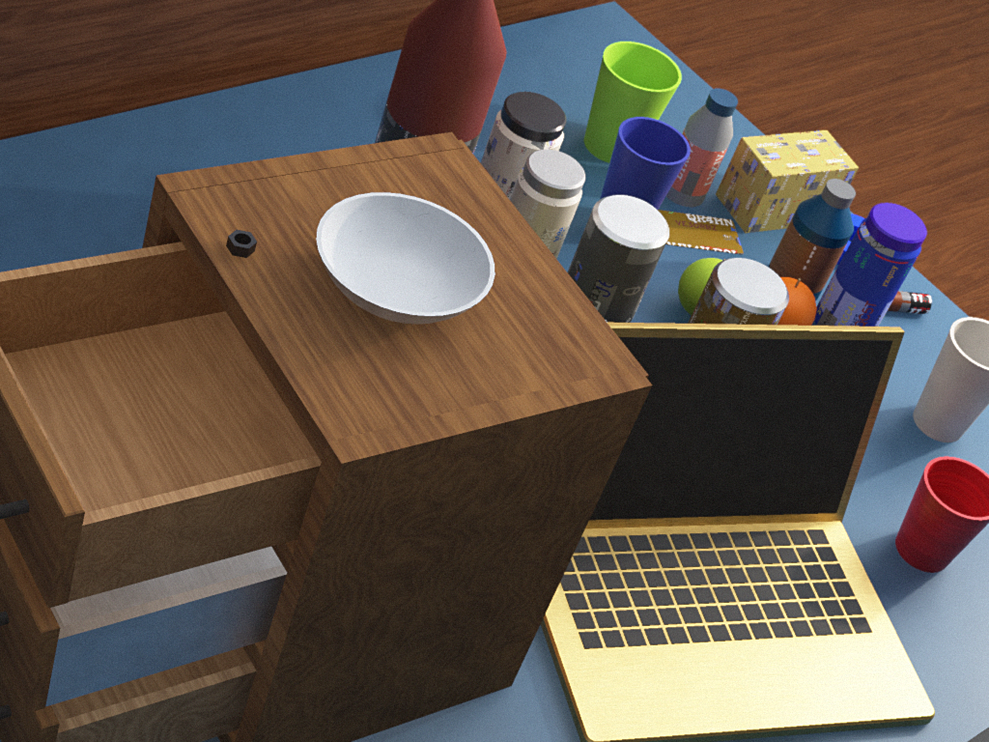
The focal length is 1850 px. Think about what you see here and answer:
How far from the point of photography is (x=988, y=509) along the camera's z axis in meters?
1.596

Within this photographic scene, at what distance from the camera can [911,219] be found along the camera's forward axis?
68.96 inches

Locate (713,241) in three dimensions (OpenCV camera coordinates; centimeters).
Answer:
(22.3, -13.3, 188.3)

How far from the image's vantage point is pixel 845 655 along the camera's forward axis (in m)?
1.505

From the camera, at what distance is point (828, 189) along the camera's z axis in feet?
5.834

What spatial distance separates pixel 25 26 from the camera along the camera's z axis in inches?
65.45

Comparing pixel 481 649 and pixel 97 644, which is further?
pixel 481 649

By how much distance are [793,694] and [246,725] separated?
45.5 cm

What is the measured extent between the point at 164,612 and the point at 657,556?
520 millimetres

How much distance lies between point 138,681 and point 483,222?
0.401 metres

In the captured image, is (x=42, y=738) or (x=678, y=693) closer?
(x=42, y=738)

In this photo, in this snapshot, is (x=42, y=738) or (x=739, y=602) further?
(x=739, y=602)

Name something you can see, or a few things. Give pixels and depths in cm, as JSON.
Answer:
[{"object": "nut", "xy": [243, 240], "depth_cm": 117.4}, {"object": "can", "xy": [618, 255], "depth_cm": 166.8}]

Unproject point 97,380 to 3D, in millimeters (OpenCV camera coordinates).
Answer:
(-258, 6, 1197)

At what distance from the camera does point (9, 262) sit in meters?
1.582

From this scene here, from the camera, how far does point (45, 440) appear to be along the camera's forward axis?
104.1cm

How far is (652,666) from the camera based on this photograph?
144.0 centimetres

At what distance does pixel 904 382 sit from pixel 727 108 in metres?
0.322
